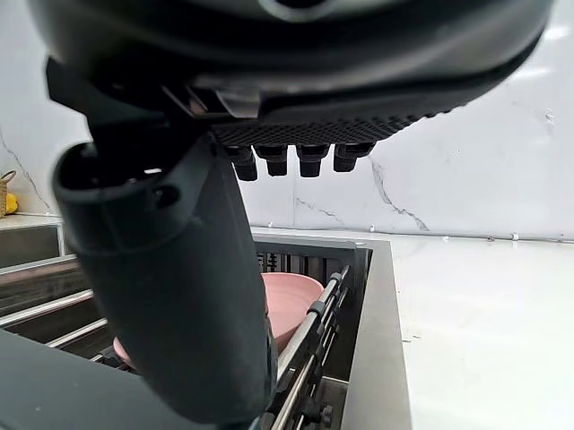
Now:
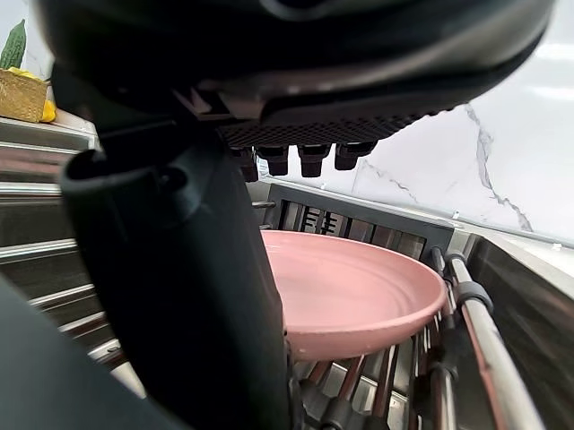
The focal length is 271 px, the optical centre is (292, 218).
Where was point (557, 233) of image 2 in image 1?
[446, 227]
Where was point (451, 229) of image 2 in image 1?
[352, 249]
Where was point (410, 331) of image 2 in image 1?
[286, 334]
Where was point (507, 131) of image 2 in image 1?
[391, 160]
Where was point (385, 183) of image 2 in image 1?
[316, 213]
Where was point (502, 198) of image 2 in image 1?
[401, 209]
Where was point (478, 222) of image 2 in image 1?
[389, 230]
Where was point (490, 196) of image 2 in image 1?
[391, 210]
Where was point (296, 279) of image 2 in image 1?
hidden
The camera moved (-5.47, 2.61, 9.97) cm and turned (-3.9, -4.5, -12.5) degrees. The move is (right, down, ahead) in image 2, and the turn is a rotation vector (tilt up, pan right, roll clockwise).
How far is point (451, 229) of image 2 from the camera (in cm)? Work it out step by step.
In image 1: (352, 249)
Lens distortion: small
With the camera's turn undone = (352, 249) rotated by (3.9, 4.5, 12.5) degrees = (368, 246)
Shift in x = 368 − 451 = -83 px
Pixels from centre = 368 − 292 = 76 px
Depth = (focal length × move right − pixels from centre × move ahead) / shift = (271 × (-5.47) − 76 × 9.97) / (-83) = (-1482.37 − 757.72) / (-83) = -2240.09 / (-83) = 27.0 cm
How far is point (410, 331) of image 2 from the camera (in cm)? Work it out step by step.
In image 1: (286, 334)
Lens distortion: small
With the camera's turn undone = (286, 334) rotated by (3.9, 4.5, 12.5) degrees = (285, 311)
Shift in x = 285 − 410 = -125 px
Pixels from centre = 285 − 292 = -7 px
Depth = (focal length × move right − pixels from centre × move ahead) / shift = (271 × (-5.47) − (-7) × 9.97) / (-125) = (-1482.37 − (-69.79)) / (-125) = -1412.58 / (-125) = 11.3 cm
